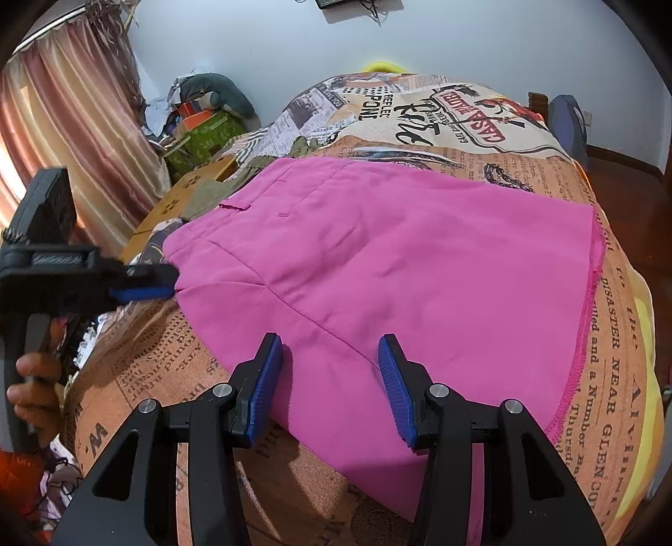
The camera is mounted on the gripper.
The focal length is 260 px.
**Find the depth of pixel 263,68. (Unit: millimetres) Leave out the unit.**
1186

**What distance separates the pink pants at 378,269 from the camera, in millimetres? Leave out the unit.**
149

**how far away is pixel 325,416 from the camera in this shot
(Unit: millimetres) Leave out the unit.**
100

**Depth estimate for pixel 517,364, please. (Unit: millimetres) Leave out the unit.**
95

